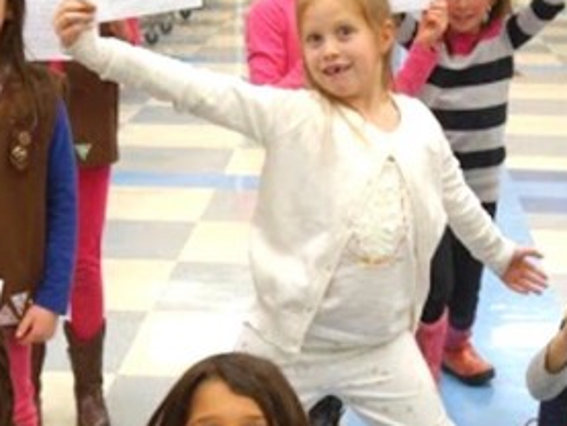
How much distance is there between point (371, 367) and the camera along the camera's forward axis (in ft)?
8.12

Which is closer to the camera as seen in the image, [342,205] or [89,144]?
[342,205]

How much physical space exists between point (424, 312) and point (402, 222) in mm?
1091

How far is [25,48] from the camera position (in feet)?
8.73

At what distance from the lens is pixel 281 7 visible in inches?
123

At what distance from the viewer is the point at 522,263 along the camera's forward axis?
2619 mm

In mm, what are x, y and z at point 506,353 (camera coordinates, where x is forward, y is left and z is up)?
(4133, -691, -435)

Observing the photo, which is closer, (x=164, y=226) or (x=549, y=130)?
(x=164, y=226)

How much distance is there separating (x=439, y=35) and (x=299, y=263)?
2.52 ft

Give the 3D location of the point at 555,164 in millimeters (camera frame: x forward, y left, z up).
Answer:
(6657, -1359, 242)

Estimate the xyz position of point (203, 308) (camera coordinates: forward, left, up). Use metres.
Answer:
(4.45, 0.27, -0.32)

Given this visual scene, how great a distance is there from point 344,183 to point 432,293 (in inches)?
44.4

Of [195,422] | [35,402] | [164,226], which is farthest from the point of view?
[164,226]

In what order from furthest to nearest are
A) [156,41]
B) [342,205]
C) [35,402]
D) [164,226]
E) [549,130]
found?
[156,41], [549,130], [164,226], [35,402], [342,205]

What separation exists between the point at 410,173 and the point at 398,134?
0.08 metres

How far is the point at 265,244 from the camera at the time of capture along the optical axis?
98.3 inches

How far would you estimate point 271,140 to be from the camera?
244 centimetres

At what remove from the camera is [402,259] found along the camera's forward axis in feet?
8.05

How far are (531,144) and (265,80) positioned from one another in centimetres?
428

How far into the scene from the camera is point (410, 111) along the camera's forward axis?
2526mm

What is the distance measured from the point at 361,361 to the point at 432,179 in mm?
368

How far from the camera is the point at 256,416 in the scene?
1.91 meters

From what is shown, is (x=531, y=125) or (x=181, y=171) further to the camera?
(x=531, y=125)
